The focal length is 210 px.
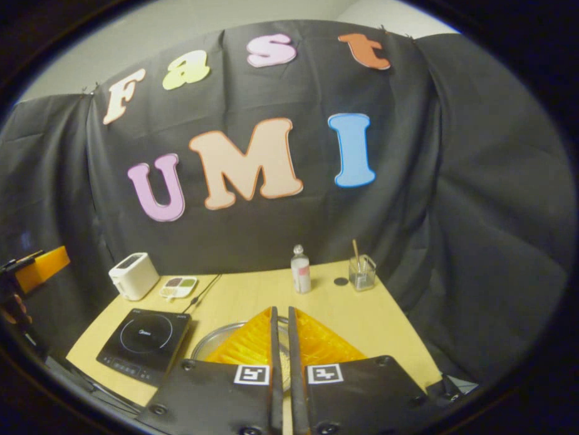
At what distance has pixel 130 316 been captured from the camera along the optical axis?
0.45 metres

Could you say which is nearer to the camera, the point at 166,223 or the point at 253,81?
the point at 253,81

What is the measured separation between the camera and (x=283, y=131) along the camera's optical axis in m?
0.63

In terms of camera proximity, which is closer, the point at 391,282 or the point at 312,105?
the point at 312,105

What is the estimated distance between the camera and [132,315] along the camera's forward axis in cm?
46.1

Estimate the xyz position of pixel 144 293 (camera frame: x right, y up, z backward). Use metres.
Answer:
(-0.639, -0.376, -0.657)

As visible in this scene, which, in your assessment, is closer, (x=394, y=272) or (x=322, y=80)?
(x=322, y=80)

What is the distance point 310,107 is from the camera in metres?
0.60

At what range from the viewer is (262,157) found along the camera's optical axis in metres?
0.66

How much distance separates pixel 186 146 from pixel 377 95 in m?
0.75

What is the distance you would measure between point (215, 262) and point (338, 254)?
522 mm

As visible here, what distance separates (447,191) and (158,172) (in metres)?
1.16

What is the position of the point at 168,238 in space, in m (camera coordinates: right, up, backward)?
(-0.506, -0.094, -0.727)

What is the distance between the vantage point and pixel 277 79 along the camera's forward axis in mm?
552

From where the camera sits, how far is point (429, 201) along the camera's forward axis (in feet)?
2.44

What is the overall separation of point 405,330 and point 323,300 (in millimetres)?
295

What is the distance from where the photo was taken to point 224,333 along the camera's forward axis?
1.385 ft
